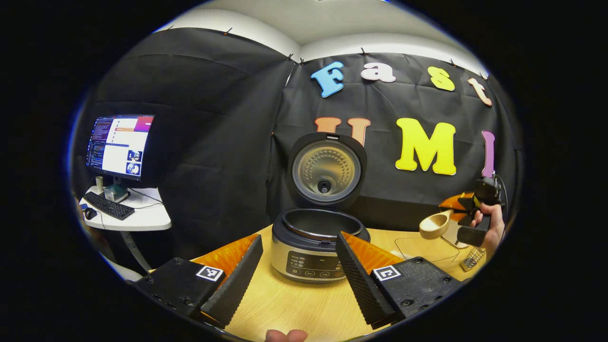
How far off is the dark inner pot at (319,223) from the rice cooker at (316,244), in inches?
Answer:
The direct distance between the rice cooker at (316,244) and the dark inner pot at (319,223) works out to 7.1 inches.
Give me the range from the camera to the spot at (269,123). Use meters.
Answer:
The spot at (269,123) lies at roughly 0.912 meters from the camera.
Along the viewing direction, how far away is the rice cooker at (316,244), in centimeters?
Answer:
From the viewpoint of this photo, the rice cooker at (316,244) is 22.8 centimeters away.
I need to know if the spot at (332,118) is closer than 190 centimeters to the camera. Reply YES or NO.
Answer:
YES
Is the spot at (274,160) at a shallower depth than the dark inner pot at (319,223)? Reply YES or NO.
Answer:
NO
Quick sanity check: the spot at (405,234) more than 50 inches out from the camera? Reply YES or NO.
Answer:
NO
